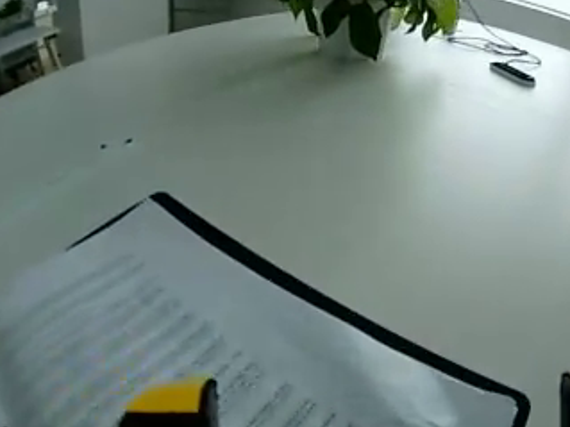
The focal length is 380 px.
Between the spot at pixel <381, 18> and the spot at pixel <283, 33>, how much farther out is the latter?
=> About 12.9 inches
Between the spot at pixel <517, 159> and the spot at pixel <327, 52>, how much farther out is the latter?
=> About 12.1 inches
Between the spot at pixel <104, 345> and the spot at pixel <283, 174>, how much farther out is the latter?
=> About 6.0 inches
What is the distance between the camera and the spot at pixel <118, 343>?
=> About 7.7 inches
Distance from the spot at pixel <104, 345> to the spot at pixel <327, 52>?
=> About 25.1 inches
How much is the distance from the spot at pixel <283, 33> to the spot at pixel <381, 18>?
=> About 15.4 inches
